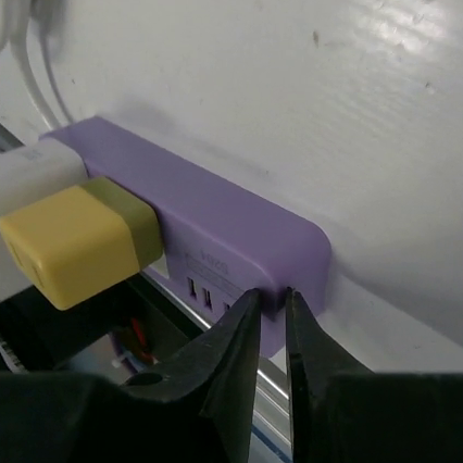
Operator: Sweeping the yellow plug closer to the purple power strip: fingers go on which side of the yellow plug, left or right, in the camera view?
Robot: left
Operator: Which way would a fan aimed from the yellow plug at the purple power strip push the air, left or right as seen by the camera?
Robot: right
